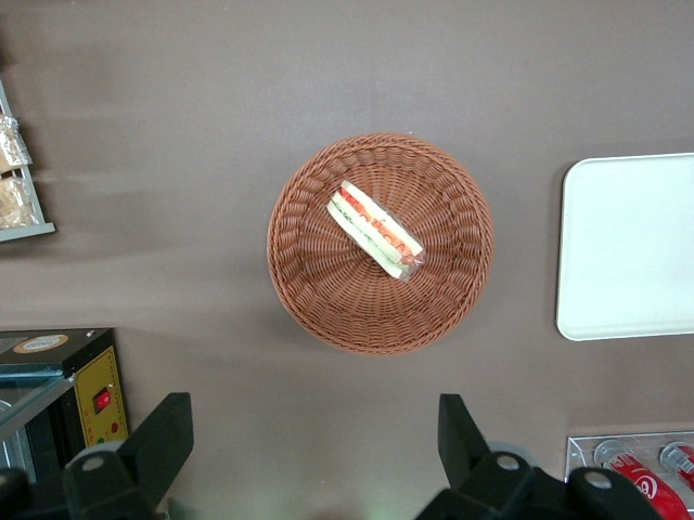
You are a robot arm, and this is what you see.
- If we want the gripper farther from the round reddish-brown basket seen at (298,282), do we nudge it right or left?
- Right
- Would a 20 inches advance along the gripper axis leave the fingertips short of the level of the sandwich?
- No
- Work out the camera-relative left/right, up/down and forward/back move that takes the sandwich seen at (375,231) to the spot where the round reddish-brown basket seen at (298,282) is.
- Left by 4.0 inches, down by 2.5 inches, forward by 3.6 inches
